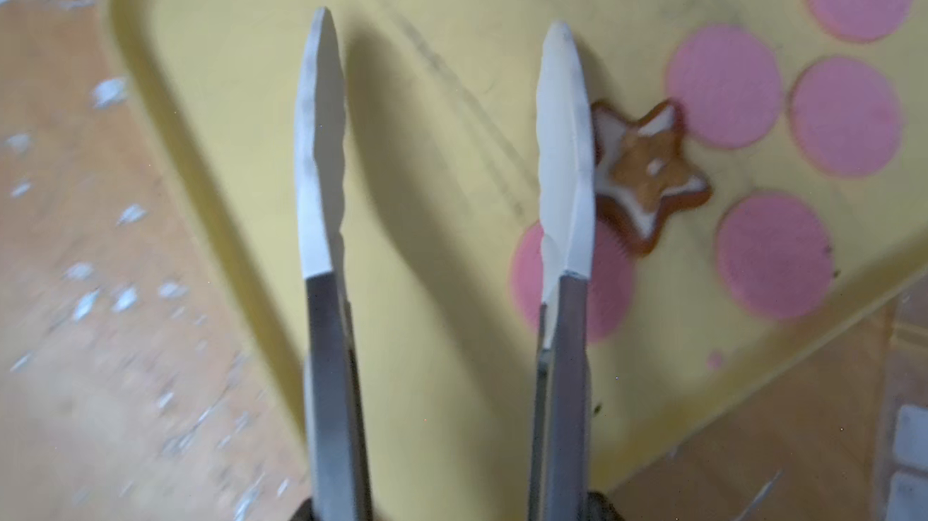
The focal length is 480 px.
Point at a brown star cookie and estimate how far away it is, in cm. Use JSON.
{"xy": [648, 185], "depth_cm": 15.4}
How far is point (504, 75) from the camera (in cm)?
17.0
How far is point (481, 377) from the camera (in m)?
0.157
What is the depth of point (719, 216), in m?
0.171
